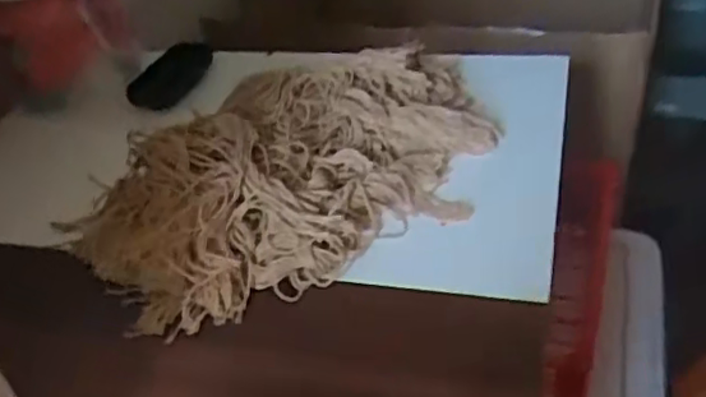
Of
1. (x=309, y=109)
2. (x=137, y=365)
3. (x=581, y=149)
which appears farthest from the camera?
(x=581, y=149)

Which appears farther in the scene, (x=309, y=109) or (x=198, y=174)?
(x=309, y=109)

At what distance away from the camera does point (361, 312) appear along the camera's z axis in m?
0.500

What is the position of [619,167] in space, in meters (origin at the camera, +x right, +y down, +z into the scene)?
(0.406, -0.047, 1.120)

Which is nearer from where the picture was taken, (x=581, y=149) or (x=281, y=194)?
(x=281, y=194)

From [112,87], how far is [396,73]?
297mm

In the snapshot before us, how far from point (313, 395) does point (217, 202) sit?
0.542 feet

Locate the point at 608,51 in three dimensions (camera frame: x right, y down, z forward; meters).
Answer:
(0.380, -0.218, 1.098)

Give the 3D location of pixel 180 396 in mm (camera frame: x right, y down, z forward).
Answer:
(-110, 126, 461)

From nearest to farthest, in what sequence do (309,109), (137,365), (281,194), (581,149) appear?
(137,365)
(281,194)
(309,109)
(581,149)

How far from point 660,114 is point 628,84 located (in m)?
1.299

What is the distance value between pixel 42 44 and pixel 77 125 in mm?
97

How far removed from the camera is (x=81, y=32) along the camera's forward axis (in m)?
0.695

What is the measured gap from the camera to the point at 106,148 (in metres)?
0.660

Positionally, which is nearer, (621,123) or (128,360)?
(128,360)

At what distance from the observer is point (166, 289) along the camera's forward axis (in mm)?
511

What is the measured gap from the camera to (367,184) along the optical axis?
582mm

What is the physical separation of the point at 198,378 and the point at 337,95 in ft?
1.009

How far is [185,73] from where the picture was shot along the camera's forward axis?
793 mm

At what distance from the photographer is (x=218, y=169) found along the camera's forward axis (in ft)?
1.855

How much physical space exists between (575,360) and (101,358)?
24.01 inches

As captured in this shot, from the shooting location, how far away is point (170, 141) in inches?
22.72

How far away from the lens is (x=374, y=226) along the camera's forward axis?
1.871 ft
